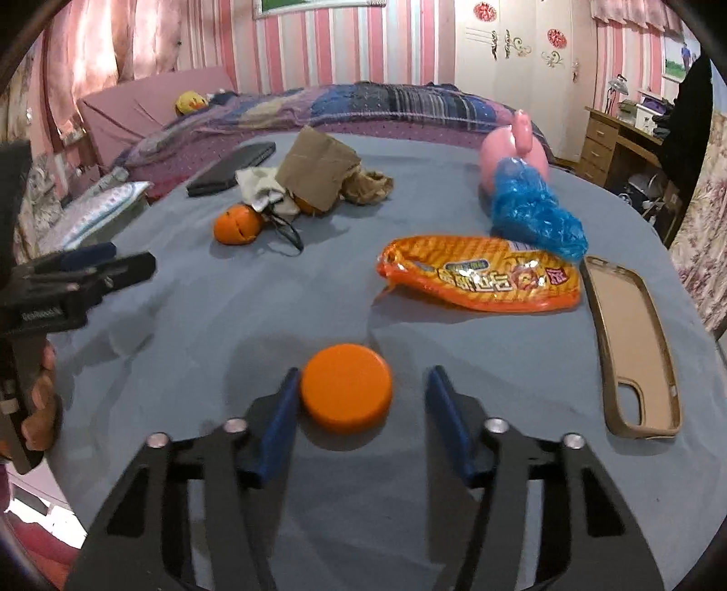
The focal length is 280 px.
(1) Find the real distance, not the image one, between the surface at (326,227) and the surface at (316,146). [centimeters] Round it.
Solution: roughly 7 centimeters
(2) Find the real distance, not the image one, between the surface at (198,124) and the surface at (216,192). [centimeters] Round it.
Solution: roughly 110 centimeters
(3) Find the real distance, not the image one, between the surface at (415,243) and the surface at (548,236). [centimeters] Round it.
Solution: roughly 10 centimeters
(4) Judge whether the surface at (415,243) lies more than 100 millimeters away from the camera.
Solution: yes
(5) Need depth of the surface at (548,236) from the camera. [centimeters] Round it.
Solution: roughly 16 centimeters
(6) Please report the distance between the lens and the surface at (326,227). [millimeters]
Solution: roughly 220 millimeters
